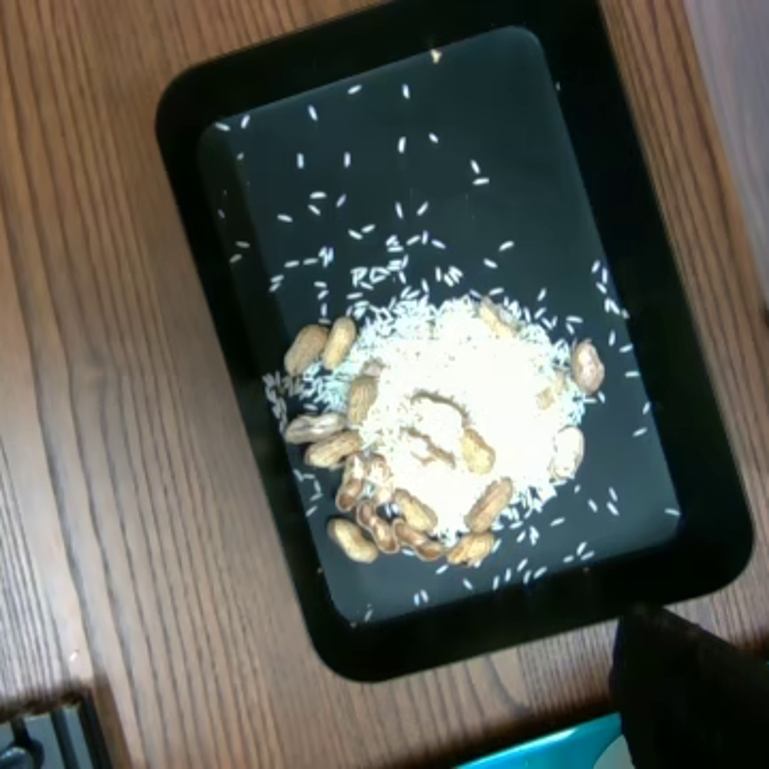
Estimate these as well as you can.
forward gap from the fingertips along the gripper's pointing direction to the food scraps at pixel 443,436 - 19.7 centimeters.
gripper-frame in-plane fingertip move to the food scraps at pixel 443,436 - Right 7.0 centimeters; down 8.4 centimeters.
